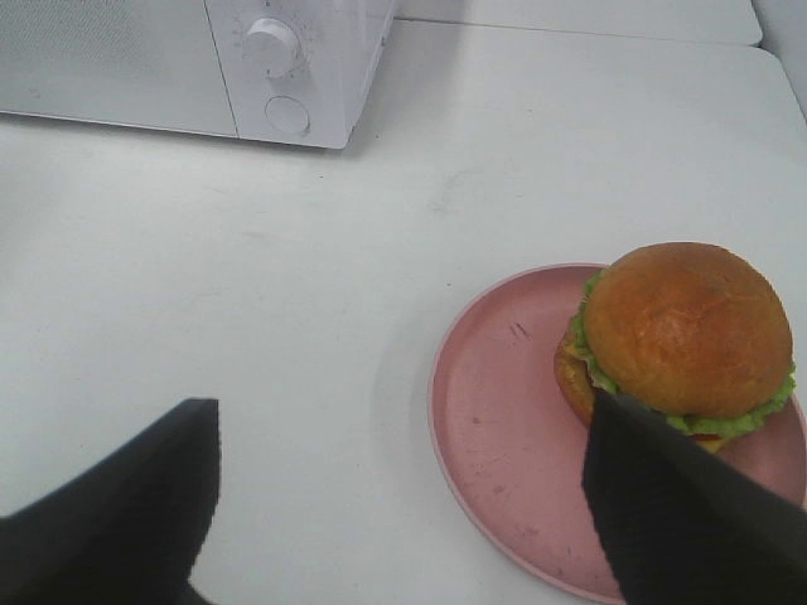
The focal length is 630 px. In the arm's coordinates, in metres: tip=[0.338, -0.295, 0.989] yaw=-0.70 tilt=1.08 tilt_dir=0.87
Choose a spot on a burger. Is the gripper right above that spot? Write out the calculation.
Burger: at (689, 334)
Where the gripper would land: below the image
Offset right in the image ≈ 0.135 m
Offset up in the image ≈ 0.113 m
Image right, in the arm's axes = (cos(yaw), sin(yaw)) = (cos(-0.70), sin(-0.70)) = (0.765, -0.644)
Image up, in the arm's axes = (-sin(yaw), cos(yaw)) = (0.644, 0.765)
Move = offset right × image right + offset up × image up = 0.135 × (0.765, -0.644) + 0.113 × (0.644, 0.765) = (0.176, 0.000) m
New position = tip + move = (0.338, -0.295) + (0.176, 0.000) = (0.514, -0.295) m
Distance to move = √(0.176² + 0.000²) = 0.176 m
Lined up (within 0.02 m)? 0.176 ≥ 0.02, so no
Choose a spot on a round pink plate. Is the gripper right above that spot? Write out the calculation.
Round pink plate: at (491, 430)
Where the gripper would land: below the image
Offset right in the image ≈ 0.057 m
Offset up in the image ≈ 0.119 m
Image right, in the arm's axes = (cos(yaw), sin(yaw)) = (cos(-0.70), sin(-0.70)) = (0.765, -0.644)
Image up, in the arm's axes = (-sin(yaw), cos(yaw)) = (0.644, 0.765)
Move = offset right × image right + offset up × image up = 0.057 × (0.765, -0.644) + 0.119 × (0.644, 0.765) = (0.120, 0.054) m
New position = tip + move = (0.338, -0.295) + (0.120, 0.054) = (0.458, -0.241) m
Distance to move = √(0.120² + 0.054²) = 0.132 m
Lined up (within 0.02 m)? 0.132 ≥ 0.02, so no
